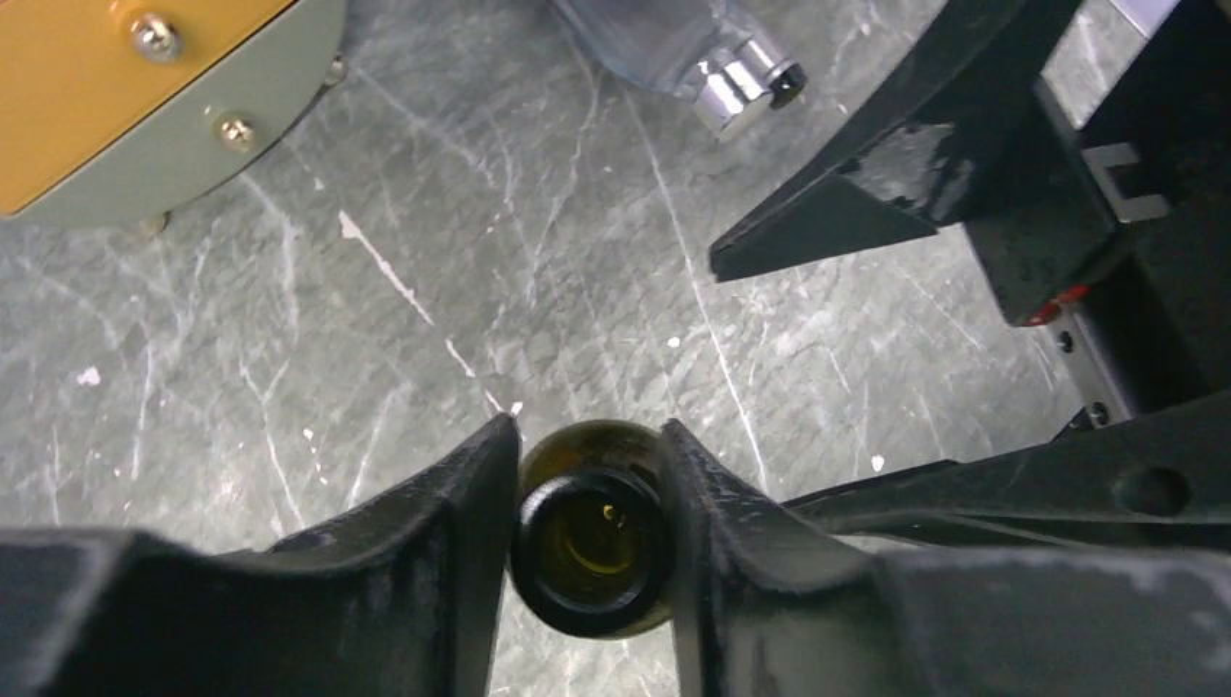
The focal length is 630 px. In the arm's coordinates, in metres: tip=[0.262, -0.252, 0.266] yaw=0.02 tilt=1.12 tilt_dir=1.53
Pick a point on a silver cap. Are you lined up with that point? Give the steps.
Silver cap: pixel (732, 100)
Where the gripper would land if lowered straight down: (556, 471)
Gap right in the picture ≈ 0.071 m
Gap up in the picture ≈ 0.164 m
Picture right, in the arm's axes = (cos(yaw), sin(yaw)) = (cos(0.02), sin(0.02)) = (1.000, 0.020)
Picture up, in the arm's axes = (-sin(yaw), cos(yaw)) = (-0.020, 1.000)
Move = gap right × picture right + gap up × picture up = 0.071 × (1.000, 0.020) + 0.164 × (-0.020, 1.000) = (0.068, 0.165) m
Goal = tip + move = (0.262, -0.252) + (0.068, 0.165) = (0.330, -0.087) m
Length of the move = √(0.068² + 0.165²) = 0.178 m
Lined up (within 0.02 m)? 0.178 ≥ 0.02, so no
